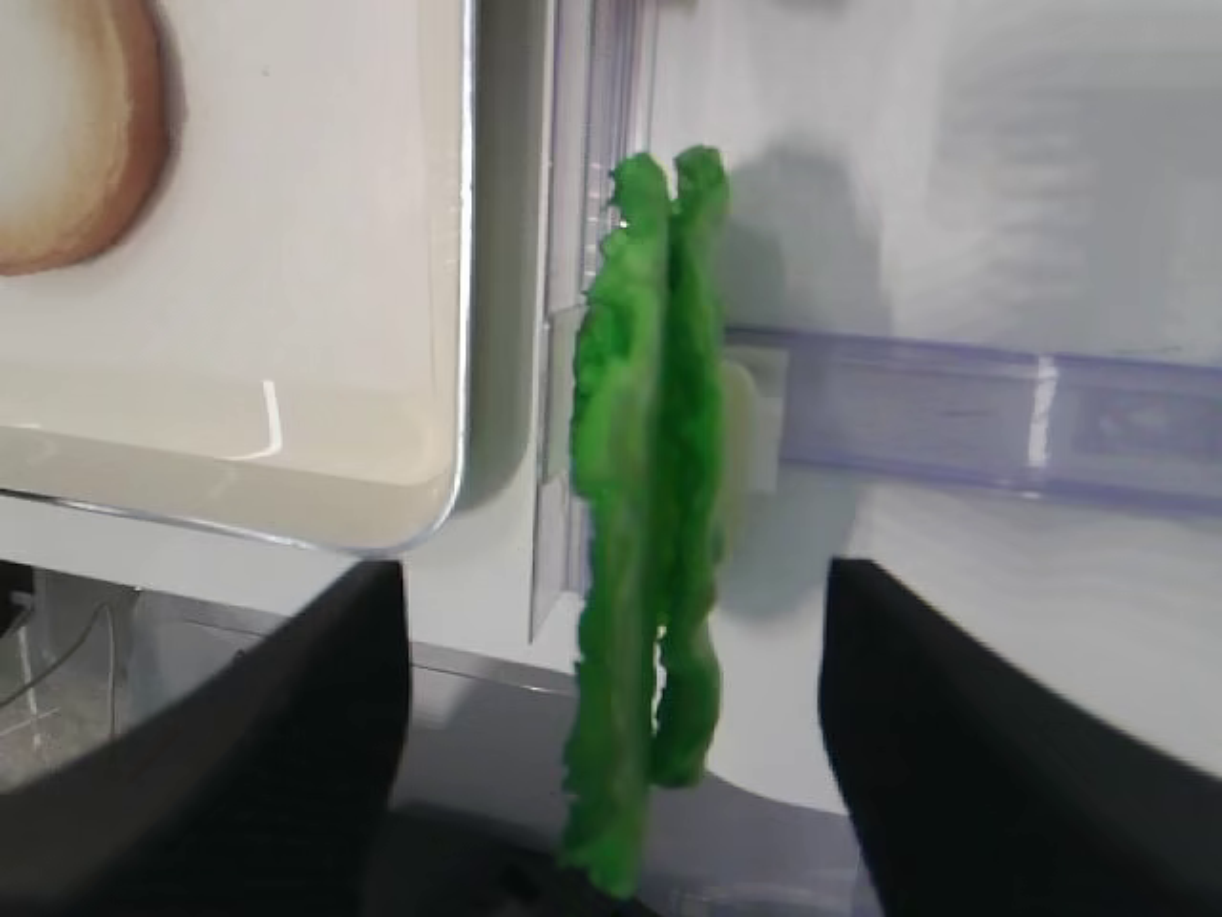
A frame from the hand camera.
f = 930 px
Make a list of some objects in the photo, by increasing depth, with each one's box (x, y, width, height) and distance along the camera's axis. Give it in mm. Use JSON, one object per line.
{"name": "brown round bread", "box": [0, 0, 168, 277], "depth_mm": 234}
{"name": "white tray", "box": [0, 0, 474, 552], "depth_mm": 253}

